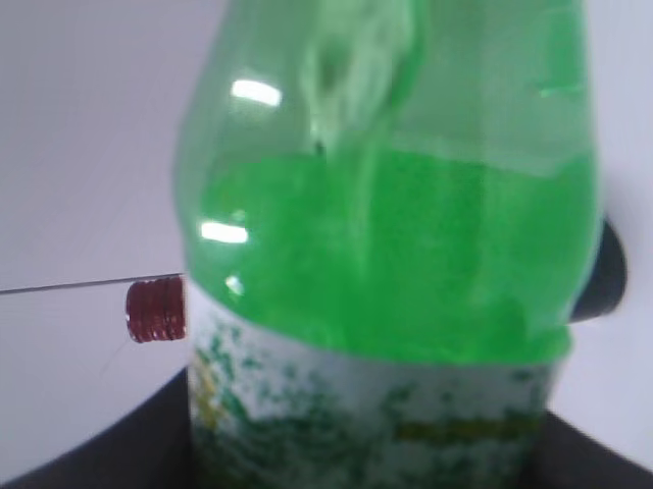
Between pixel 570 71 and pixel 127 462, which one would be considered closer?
pixel 127 462

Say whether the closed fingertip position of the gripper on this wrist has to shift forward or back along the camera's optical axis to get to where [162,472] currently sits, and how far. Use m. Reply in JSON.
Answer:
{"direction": "back", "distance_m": 0.056}

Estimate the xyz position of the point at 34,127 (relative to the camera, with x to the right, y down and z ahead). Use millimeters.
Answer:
(-224, -77, 387)

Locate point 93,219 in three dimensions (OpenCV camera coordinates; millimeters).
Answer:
(-179, -6, 387)

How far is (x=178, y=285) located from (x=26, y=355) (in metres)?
0.265

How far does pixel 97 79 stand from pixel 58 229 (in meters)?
0.119

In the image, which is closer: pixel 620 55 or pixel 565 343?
pixel 620 55

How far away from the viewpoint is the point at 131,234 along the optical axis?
0.386m

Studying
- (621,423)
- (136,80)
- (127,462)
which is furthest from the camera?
(136,80)

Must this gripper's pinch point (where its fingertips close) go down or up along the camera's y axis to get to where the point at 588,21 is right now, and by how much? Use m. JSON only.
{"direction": "up", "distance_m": 0.131}

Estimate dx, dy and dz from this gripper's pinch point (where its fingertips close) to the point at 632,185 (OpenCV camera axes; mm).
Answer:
(132, -50, 102)

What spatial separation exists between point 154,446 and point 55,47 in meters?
0.394

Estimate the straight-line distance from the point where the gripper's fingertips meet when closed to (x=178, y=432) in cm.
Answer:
5.2

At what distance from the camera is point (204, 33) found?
1.196ft

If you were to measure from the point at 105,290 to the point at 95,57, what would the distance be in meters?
0.177

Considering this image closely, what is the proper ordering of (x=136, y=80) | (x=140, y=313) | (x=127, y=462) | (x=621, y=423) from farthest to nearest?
(x=136, y=80), (x=621, y=423), (x=140, y=313), (x=127, y=462)

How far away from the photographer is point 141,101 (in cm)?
37.4

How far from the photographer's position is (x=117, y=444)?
71 millimetres

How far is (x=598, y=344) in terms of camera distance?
25.5 centimetres

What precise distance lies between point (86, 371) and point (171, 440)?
379mm

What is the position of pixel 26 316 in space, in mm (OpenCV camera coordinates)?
(-239, 71, 403)

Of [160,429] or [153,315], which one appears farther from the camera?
[153,315]

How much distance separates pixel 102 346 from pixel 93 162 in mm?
144

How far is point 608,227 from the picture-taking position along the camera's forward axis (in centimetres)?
23.5

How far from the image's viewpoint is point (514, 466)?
0.067 m

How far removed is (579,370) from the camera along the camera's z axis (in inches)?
10.75

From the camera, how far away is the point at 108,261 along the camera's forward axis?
39.0cm
